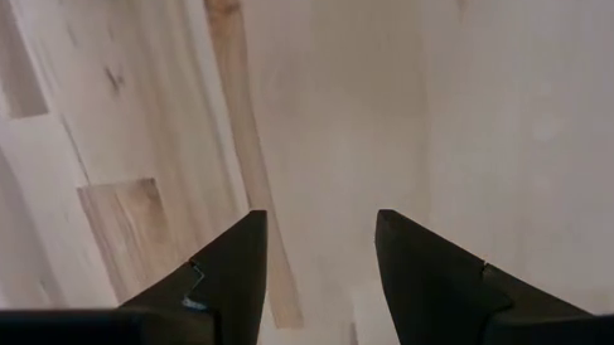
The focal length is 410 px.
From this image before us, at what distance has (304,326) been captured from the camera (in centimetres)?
23.1

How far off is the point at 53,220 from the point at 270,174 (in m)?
0.123

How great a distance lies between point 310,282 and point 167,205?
0.086 m

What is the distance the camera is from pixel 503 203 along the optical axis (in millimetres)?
197

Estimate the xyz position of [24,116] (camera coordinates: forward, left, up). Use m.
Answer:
(0.195, 0.140, 0.028)

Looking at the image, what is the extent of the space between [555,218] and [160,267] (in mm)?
202

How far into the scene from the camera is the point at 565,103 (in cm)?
17.8

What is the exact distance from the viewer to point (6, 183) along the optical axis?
0.685 feet

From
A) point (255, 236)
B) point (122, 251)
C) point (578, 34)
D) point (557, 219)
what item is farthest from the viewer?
point (122, 251)

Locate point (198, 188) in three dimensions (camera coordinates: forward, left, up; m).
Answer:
(0.203, 0.055, -0.008)

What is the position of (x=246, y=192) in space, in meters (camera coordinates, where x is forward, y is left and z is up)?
(0.202, 0.030, -0.010)

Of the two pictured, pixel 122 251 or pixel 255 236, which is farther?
pixel 122 251

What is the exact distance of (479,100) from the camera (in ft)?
0.590

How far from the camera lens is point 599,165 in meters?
0.187

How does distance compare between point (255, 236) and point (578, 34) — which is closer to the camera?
point (255, 236)

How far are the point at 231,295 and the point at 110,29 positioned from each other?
160 millimetres

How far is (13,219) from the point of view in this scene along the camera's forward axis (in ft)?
0.711

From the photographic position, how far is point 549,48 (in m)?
0.171

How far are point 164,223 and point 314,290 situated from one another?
3.43 inches

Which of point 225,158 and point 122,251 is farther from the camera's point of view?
point 122,251

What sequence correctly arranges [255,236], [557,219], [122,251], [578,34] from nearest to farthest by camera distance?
[255,236] → [578,34] → [557,219] → [122,251]

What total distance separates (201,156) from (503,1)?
148 millimetres

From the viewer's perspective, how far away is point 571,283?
0.690 feet
